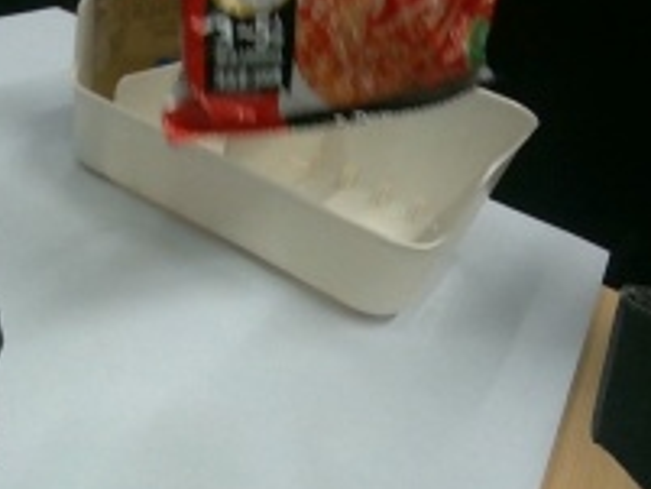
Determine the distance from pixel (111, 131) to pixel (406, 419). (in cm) ~21 cm
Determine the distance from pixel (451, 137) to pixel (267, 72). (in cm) ~19 cm
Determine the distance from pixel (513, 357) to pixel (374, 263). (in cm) ~10 cm
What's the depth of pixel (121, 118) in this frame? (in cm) ~36 cm
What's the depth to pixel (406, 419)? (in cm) ~31 cm
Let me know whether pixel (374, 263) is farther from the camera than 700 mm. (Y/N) N
